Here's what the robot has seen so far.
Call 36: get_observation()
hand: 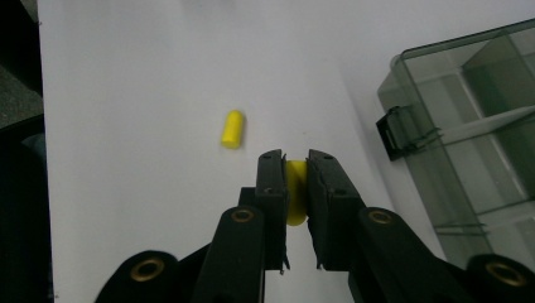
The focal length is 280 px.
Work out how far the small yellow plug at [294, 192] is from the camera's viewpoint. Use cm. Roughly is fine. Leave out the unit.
9
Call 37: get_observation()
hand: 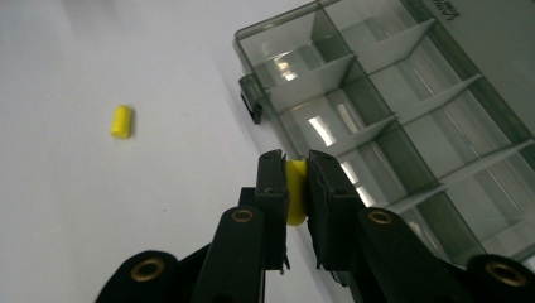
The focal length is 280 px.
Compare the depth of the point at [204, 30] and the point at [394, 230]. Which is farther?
point at [204, 30]
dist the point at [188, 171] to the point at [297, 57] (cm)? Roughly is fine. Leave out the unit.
12
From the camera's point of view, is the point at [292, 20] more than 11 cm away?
Yep
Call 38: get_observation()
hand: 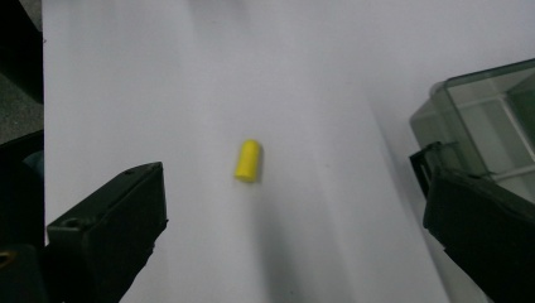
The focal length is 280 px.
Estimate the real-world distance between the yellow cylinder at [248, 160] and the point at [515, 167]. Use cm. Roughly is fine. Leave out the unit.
15
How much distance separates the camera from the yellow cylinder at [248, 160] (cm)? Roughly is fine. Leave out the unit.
16
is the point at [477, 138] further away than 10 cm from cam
Yep
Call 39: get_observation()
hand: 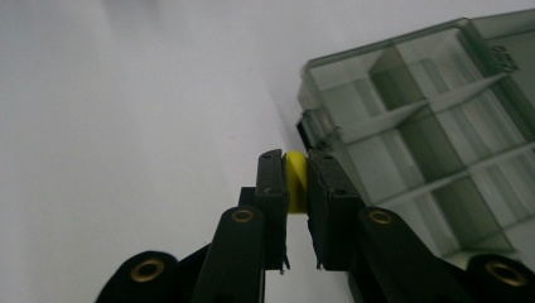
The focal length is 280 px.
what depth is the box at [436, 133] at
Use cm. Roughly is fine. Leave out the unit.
17
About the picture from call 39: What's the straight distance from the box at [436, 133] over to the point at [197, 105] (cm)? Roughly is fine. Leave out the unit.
16
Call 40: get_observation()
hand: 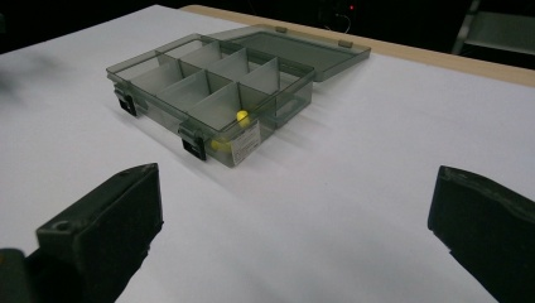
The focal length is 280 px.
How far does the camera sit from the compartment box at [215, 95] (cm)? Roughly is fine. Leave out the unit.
25
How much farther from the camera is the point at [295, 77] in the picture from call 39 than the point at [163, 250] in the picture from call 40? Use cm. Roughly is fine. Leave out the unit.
3
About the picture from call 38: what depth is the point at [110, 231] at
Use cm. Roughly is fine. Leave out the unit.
6
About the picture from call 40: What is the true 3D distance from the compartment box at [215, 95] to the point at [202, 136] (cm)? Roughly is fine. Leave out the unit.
5
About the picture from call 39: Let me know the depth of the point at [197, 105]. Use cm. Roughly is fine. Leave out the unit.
21
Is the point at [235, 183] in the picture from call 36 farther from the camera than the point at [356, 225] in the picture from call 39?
Yep
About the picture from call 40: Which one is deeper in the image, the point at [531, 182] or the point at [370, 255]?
point at [531, 182]
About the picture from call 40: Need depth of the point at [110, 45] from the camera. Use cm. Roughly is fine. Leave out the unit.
49
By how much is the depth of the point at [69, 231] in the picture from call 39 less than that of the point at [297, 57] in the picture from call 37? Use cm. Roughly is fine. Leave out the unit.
5
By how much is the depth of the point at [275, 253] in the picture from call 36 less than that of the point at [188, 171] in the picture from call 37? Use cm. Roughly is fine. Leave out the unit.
13
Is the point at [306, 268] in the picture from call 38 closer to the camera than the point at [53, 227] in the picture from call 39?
Yep
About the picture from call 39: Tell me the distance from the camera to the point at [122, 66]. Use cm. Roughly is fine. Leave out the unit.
21
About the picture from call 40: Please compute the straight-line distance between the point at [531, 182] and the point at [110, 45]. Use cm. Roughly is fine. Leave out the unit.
59
